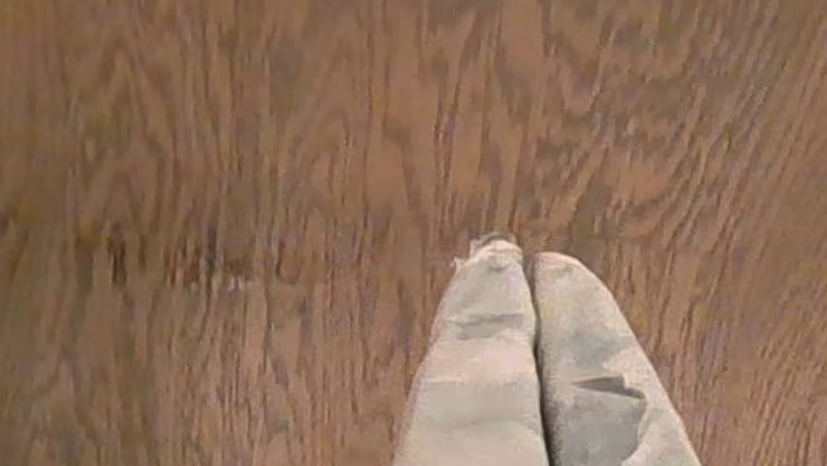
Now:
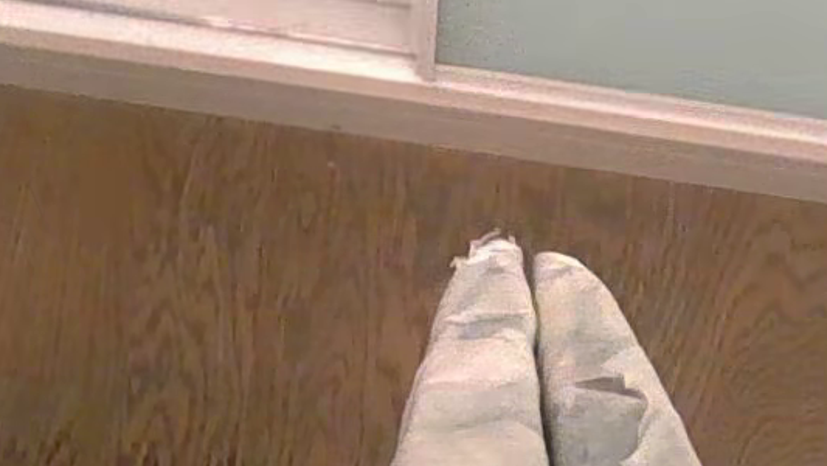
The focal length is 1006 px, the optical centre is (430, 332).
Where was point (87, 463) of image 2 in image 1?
[41, 247]
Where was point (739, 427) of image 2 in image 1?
[823, 208]
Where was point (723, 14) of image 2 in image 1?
out of view
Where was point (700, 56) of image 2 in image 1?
out of view
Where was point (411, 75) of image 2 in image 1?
out of view
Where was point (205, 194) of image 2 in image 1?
out of view
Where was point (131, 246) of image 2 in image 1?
out of view
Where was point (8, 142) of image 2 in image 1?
out of view
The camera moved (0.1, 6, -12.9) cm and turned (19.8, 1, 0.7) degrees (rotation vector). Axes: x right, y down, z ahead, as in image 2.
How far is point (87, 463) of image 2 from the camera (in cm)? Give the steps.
Same point in image 1: (41, 247)
Lens distortion: small
Without the rotation = (41, 247) rotated by (-19.8, -1, -0.7) degrees = (9, 607)
Disparity in y = 607 - 463 = 144 px
Pixels from centre = 607 - 332 = 275 px
Depth = (focal length · move down - pixels from centre · move ahead) / disparity = (1006 · 6 - 275 · (-12.9)) / 144 = (6036 - (-3547.5)) / 144 = 9583.5 / 144 = 66.6 cm
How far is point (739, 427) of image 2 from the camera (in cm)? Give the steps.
Same point in image 1: (823, 208)
Lens distortion: small
Without the rotation = (823, 208) rotated by (-19.8, -1, -0.7) degrees = (810, 555)
Disparity in y = 555 - 427 = 128 px
Pixels from centre = 555 - 332 = 223 px
Depth = (focal length · move down - pixels from centre · move ahead) / disparity = (1006 · 6 - 223 · (-12.9)) / 128 = (6036 - (-2876.7)) / 128 = 8912.7 / 128 = 69.6 cm
